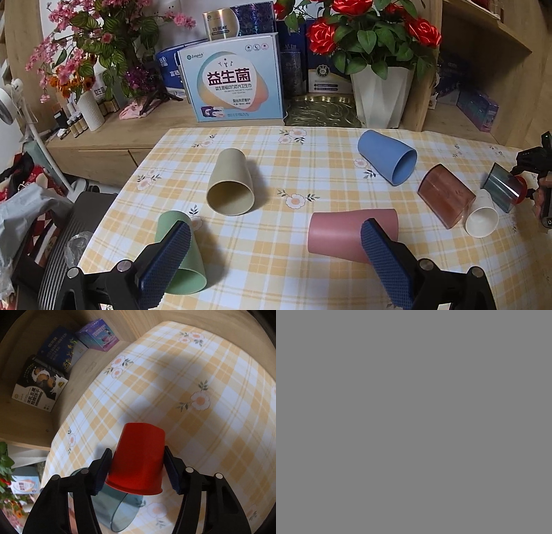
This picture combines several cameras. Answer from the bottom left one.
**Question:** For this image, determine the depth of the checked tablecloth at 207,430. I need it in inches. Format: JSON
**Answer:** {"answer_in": 4.3}

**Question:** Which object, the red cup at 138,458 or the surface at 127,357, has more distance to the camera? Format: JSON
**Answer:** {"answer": "surface at 127,357"}

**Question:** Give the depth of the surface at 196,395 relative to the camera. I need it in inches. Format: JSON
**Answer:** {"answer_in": 4.9}

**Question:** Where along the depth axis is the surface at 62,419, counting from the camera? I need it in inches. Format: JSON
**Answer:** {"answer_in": 11.4}

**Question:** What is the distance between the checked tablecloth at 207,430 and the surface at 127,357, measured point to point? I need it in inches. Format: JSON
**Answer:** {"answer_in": 8.0}

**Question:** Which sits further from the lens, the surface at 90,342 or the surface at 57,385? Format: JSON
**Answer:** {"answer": "surface at 57,385"}

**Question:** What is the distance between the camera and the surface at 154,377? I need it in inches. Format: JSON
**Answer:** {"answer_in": 6.2}

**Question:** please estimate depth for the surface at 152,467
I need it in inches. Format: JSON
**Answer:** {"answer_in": 3.4}

